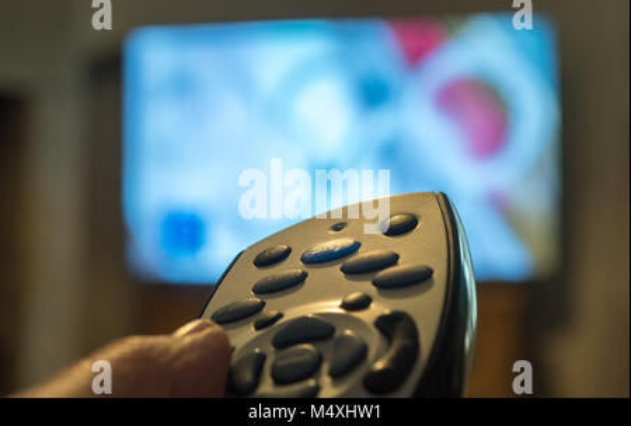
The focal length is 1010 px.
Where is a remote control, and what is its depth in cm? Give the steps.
Pixel: (354, 304)
Edge pixels: (202, 315), (474, 282)
Apparent span = sqrt((474 - 202)**2 + (315 - 282)**2) = 274 px
Actual span ~ 6.0 cm
Depth = focal length * actual span / apparent span = 1010 * 6.0 / 274 = 22.1 cm
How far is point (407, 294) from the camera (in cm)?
21.9
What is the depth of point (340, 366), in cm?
20.6
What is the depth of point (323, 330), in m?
0.22
